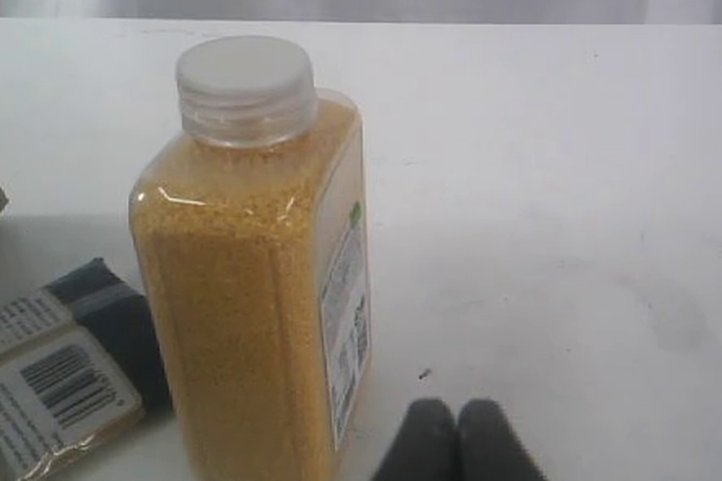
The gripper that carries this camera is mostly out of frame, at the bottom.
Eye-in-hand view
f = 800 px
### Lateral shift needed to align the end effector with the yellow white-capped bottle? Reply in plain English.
5.9 centimetres left, more or less.

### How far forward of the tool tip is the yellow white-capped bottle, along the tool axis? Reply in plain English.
The yellow white-capped bottle: 12.4 centimetres.

